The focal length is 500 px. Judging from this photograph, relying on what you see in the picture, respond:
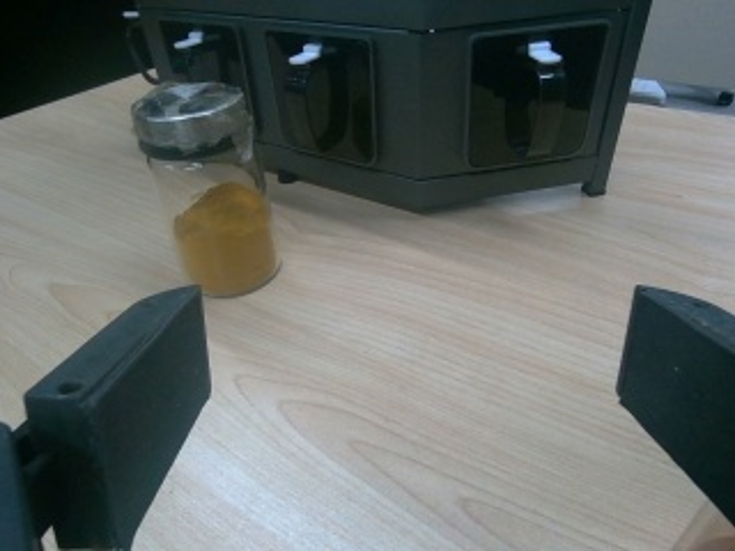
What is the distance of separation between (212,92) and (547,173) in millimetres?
222

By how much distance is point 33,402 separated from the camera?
6.1 cm

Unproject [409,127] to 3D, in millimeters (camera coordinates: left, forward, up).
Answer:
(-26, 308, 91)

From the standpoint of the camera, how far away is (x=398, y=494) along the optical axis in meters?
0.192

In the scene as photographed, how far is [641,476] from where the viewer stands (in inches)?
7.58

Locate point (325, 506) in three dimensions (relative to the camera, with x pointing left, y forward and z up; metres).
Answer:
(0.016, 0.190, -0.088)

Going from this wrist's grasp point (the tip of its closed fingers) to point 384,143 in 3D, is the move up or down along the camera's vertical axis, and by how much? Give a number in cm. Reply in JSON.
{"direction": "up", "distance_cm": 9.5}

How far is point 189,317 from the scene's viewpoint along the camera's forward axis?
0.089 metres

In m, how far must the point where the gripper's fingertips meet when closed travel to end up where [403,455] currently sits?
0.114

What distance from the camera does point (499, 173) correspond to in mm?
335

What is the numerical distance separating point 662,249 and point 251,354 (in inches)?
10.03

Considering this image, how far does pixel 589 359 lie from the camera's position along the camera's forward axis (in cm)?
24.2

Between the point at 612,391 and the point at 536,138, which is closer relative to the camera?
the point at 612,391

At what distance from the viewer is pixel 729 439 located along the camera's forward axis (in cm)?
7.1

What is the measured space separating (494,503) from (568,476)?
32 millimetres

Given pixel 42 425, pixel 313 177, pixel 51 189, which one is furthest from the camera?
pixel 51 189

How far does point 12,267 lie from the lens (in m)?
0.327

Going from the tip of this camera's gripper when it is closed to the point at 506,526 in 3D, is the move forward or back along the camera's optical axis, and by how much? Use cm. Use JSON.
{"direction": "forward", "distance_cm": 6.8}

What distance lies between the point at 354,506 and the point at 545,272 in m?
0.179

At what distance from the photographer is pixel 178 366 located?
3.30 inches

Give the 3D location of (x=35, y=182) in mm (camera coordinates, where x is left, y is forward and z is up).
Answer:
(286, 428, 80)

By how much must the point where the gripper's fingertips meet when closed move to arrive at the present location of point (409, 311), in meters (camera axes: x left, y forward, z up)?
(-0.014, 0.164, -0.011)

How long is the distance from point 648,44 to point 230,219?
1555 millimetres

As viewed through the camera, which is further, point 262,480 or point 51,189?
point 51,189

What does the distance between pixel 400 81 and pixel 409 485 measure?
0.220m

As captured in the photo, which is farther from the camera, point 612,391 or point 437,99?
point 437,99

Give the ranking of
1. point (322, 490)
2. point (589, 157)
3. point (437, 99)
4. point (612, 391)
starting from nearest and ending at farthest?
point (322, 490) → point (612, 391) → point (437, 99) → point (589, 157)
